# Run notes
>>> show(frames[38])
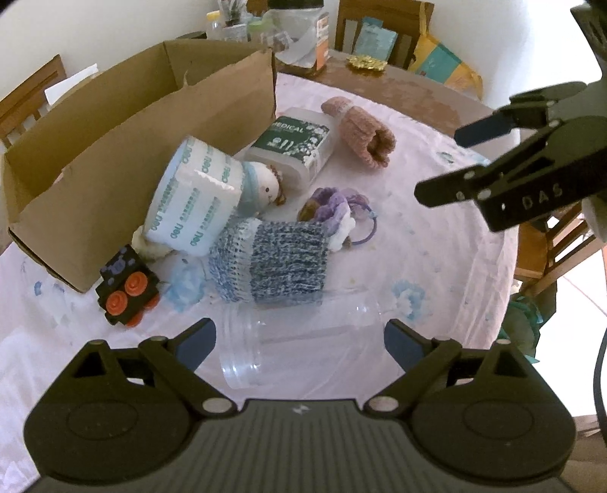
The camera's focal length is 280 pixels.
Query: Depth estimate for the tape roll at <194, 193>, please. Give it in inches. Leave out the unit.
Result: 6.4
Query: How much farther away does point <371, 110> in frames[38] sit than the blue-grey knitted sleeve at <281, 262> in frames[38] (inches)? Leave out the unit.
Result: 6.5
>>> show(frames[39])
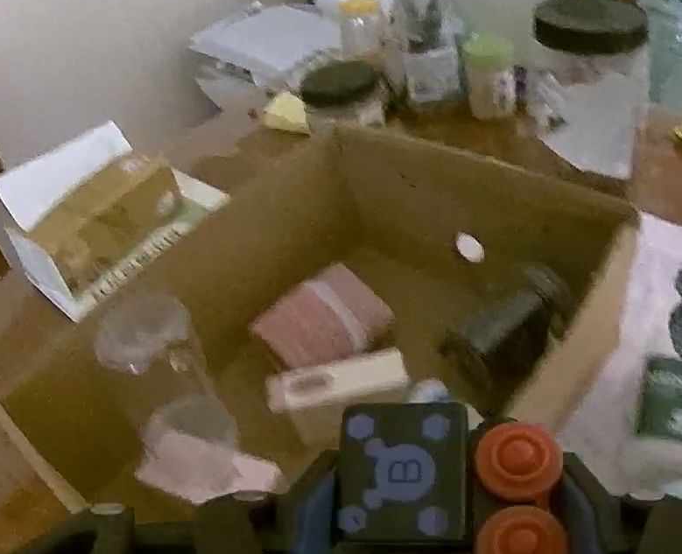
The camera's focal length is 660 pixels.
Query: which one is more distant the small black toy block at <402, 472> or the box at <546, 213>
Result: box
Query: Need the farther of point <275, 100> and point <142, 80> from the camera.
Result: point <142, 80>
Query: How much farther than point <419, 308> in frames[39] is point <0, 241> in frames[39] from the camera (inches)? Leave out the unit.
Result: 27.8
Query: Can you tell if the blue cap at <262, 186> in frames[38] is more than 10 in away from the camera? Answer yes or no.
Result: no
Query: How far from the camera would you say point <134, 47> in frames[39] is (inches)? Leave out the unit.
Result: 50.8
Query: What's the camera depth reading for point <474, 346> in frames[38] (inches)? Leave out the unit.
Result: 7.0
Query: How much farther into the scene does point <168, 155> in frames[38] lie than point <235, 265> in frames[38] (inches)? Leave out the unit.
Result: 1.6
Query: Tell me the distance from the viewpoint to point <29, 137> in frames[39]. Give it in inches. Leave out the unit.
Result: 46.3
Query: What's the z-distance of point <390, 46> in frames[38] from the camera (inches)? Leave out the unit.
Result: 27.9
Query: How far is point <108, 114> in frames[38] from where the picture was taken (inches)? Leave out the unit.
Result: 11.7
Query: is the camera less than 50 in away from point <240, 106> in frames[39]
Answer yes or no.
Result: yes
